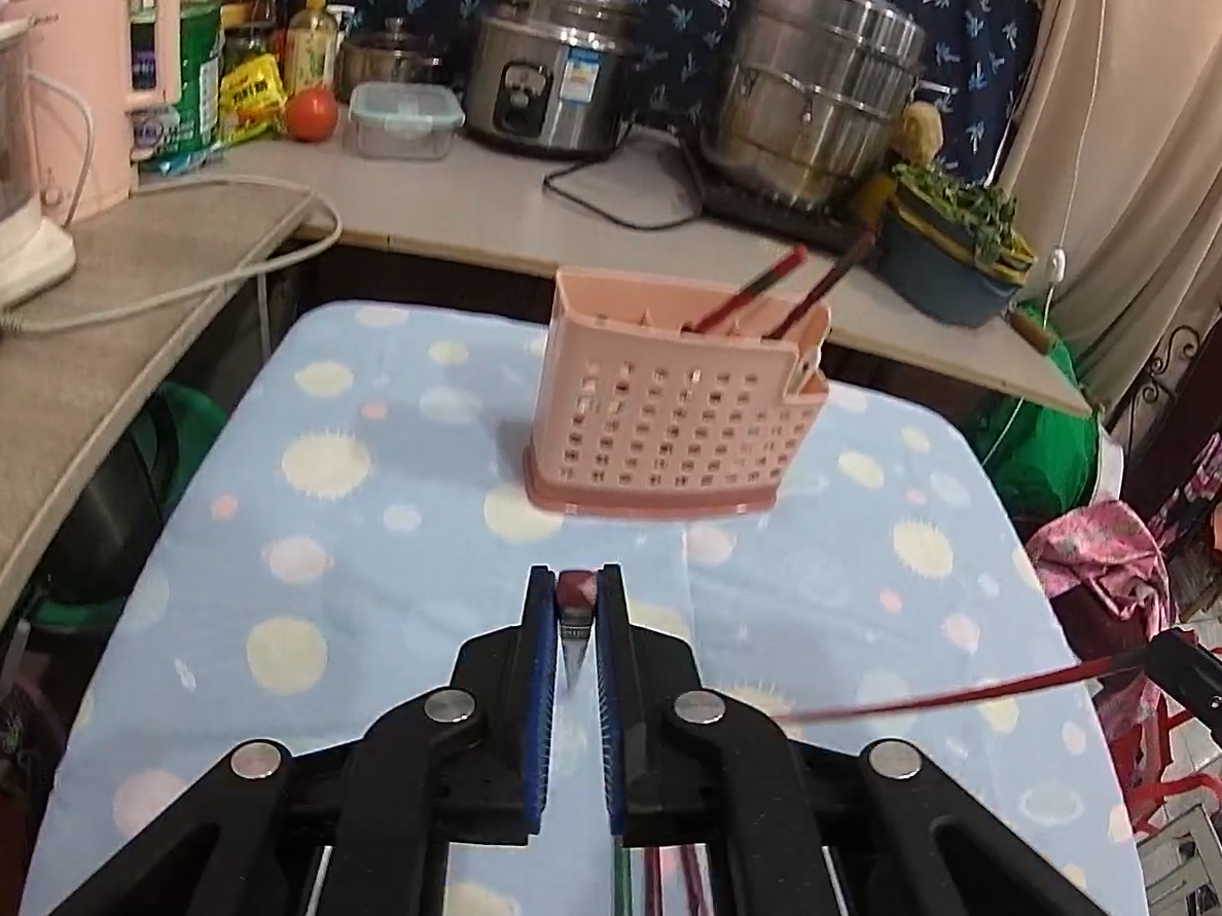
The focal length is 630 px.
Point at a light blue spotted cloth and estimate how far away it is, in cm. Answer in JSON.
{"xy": [389, 575], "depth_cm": 34.8}
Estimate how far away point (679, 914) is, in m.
0.226
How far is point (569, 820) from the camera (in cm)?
25.9
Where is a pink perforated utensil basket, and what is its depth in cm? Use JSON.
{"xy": [677, 410], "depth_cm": 37.4}
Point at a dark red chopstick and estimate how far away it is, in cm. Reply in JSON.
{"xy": [576, 626], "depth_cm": 12.0}
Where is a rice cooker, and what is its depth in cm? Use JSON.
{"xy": [548, 61], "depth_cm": 73.3}
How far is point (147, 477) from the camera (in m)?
0.543
